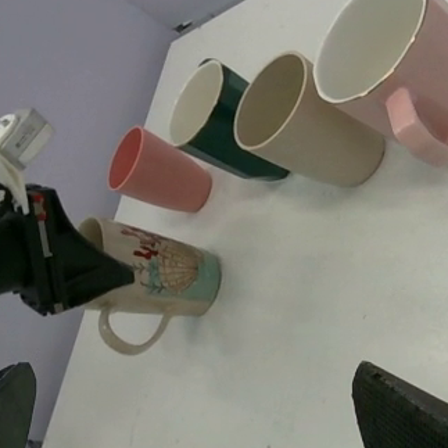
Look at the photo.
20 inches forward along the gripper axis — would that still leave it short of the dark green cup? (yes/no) No.
